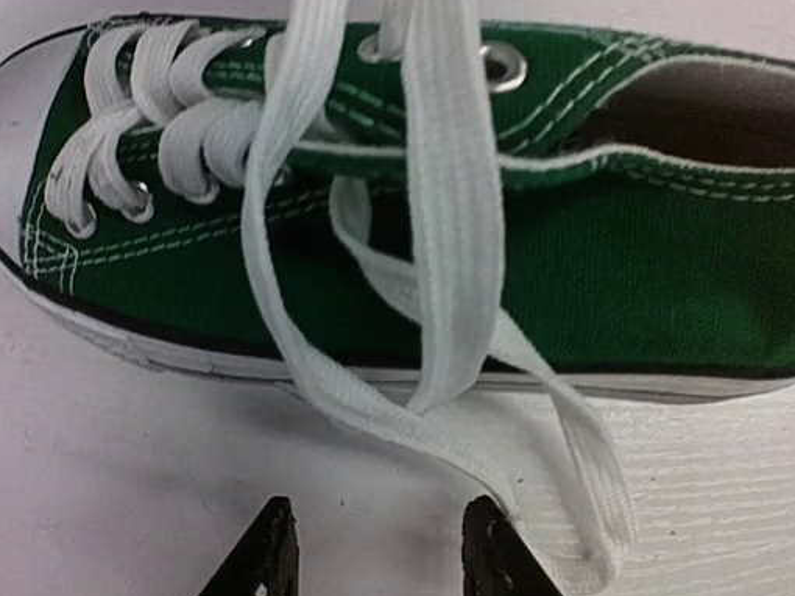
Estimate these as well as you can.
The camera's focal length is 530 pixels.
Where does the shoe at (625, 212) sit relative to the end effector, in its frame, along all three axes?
right: 3.9 centimetres, up: 5.7 centimetres, forward: 1.4 centimetres
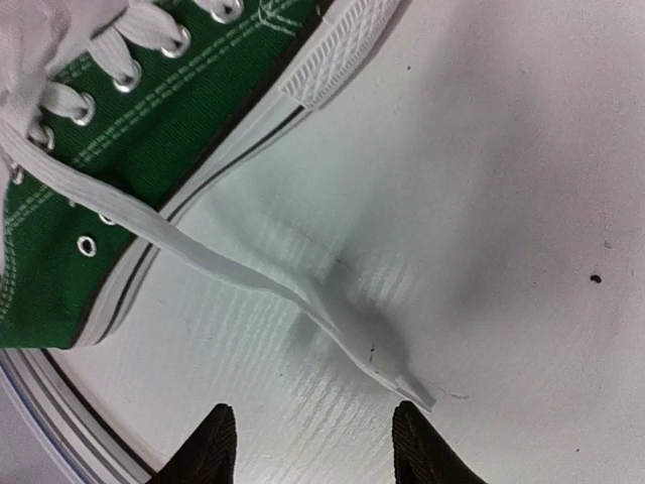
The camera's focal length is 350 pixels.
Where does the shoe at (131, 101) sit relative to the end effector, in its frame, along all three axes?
left: 5.4 centimetres, up: 8.6 centimetres, forward: 3.1 centimetres
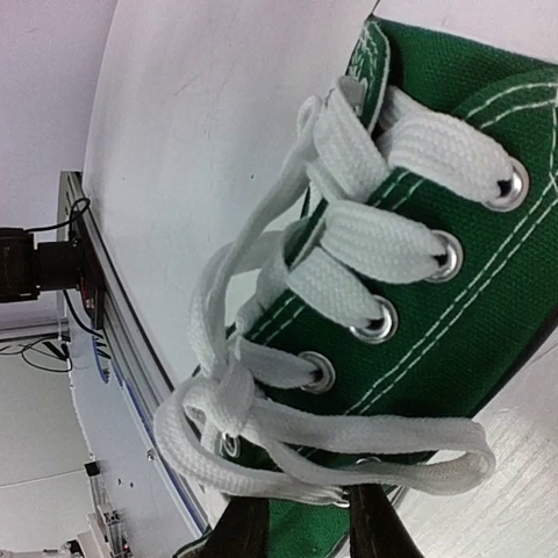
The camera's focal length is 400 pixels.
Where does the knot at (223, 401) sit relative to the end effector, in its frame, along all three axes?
left: 1.9 centimetres, up: 3.4 centimetres, back: 0.6 centimetres
